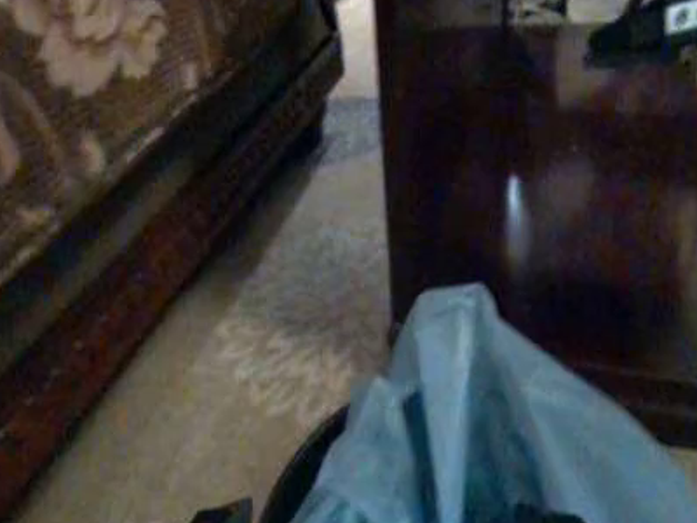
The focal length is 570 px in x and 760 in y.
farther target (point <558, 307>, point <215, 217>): Point <215, 217>.
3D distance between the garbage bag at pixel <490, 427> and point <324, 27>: 115 centimeters.
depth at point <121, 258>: 76 centimeters.
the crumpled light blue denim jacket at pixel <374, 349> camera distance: Crumpled light blue denim jacket not found.
